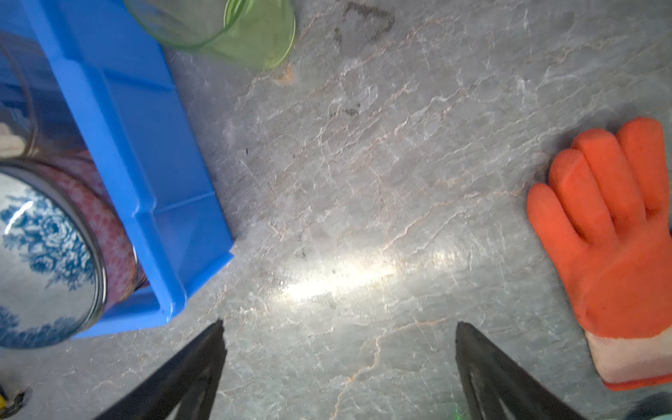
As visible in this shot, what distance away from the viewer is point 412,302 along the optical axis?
0.24m

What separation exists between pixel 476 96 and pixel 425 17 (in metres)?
0.07

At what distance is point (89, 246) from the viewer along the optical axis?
14.2 centimetres

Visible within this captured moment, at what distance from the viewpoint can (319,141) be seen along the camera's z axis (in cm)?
22.1

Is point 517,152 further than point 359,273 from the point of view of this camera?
No

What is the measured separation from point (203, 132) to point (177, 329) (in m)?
0.25

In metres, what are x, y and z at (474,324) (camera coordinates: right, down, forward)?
(0.135, 0.115, 0.238)

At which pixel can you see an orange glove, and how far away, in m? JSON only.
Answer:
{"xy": [611, 236], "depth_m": 0.179}

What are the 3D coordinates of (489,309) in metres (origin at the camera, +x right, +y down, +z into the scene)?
(0.147, 0.099, 0.232)

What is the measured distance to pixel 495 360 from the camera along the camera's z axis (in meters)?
0.07

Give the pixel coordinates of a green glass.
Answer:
(250, 32)

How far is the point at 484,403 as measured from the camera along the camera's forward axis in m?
0.08

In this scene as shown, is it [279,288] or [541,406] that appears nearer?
[541,406]

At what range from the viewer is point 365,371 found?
0.900 feet

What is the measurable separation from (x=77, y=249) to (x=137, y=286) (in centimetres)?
5.9

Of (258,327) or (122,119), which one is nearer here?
(122,119)

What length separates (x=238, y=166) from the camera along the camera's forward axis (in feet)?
0.79

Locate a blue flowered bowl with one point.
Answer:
(39, 254)

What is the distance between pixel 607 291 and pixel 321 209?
0.809 feet

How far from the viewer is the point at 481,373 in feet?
0.26
